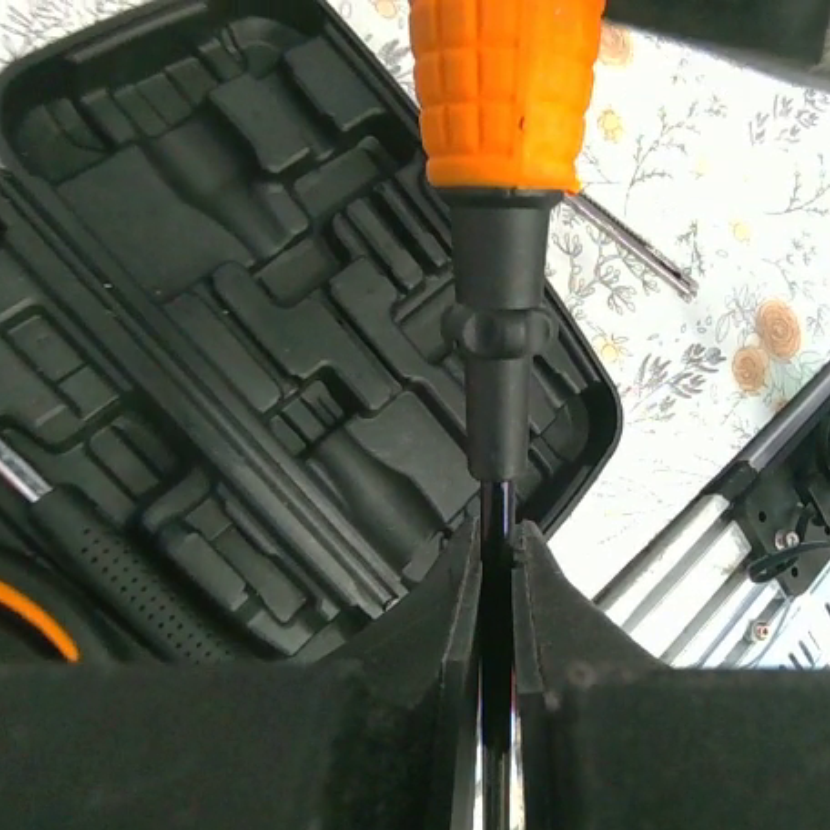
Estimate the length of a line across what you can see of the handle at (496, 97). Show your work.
Physical size ≈ 2.2 cm
Endpoints: (417, 97), (590, 97)
Size in the image = 590 − 417 = 173 px
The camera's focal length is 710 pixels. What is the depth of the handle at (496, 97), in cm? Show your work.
Depth = focal length × physical size / size in the image = 710 × 2.2 / 173 = 9.0 cm
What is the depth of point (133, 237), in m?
0.258
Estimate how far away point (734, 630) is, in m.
0.394
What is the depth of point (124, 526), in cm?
24.8
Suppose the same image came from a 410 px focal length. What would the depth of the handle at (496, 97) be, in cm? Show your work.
Depth = focal length × physical size / size in the image = 410 × 2.2 / 173 = 5.2 cm
